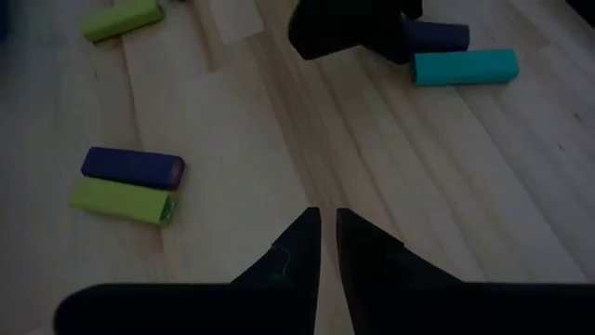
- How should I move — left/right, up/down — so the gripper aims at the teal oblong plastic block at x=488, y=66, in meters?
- right 0.134 metres / up 0.049 metres
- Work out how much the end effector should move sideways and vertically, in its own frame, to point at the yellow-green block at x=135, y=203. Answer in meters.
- left 0.130 metres / down 0.043 metres
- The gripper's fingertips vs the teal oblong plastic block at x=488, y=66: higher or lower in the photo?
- lower
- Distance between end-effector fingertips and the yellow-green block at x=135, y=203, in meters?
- 0.169 metres
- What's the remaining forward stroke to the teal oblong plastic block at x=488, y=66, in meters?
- 0.147 metres
